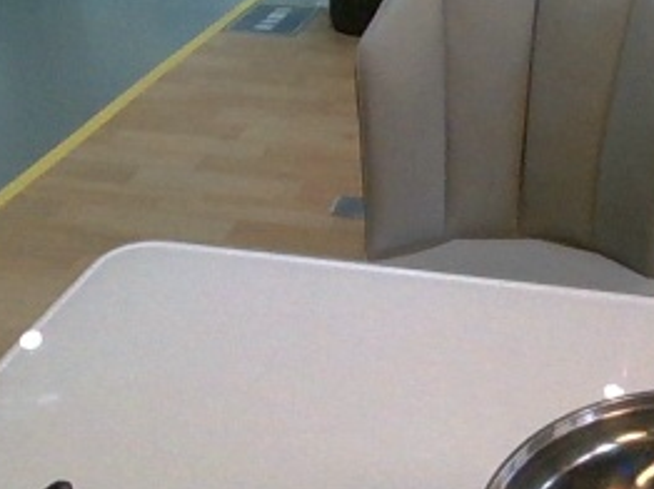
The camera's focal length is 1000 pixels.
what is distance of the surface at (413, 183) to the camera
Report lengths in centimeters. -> 147.5 cm
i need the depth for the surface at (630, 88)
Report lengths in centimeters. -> 136.4 cm
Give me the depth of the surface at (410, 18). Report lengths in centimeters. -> 138.8 cm
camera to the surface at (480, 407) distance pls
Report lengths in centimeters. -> 69.3 cm
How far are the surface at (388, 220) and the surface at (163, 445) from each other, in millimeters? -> 849 mm
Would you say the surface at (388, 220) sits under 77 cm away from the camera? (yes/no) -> no
